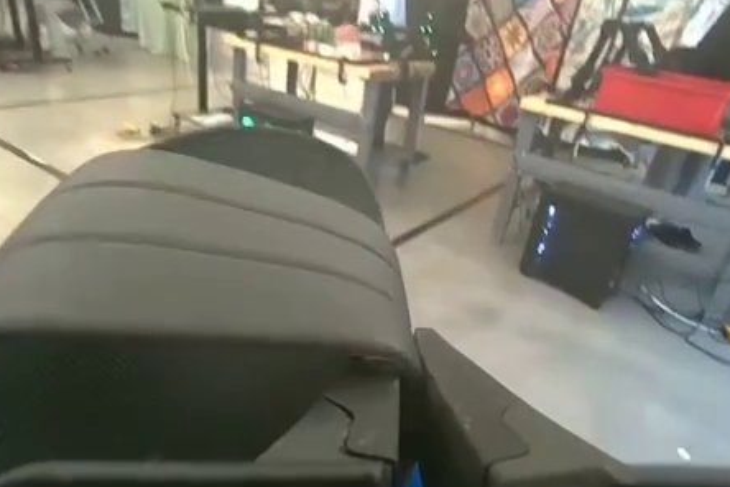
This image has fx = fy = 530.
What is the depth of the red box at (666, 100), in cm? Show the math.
True span ≈ 25.6 cm
Edges: (662, 127), (672, 72)
Apparent span = √((672 − 662)² + (127 − 72)²) = 56 px
Distance from the camera = focal length × true span ÷ apparent span = 530 × 25.6 ÷ 56 = 242.3 cm
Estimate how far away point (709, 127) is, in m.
2.337
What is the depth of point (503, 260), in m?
2.992
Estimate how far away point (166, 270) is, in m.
0.091
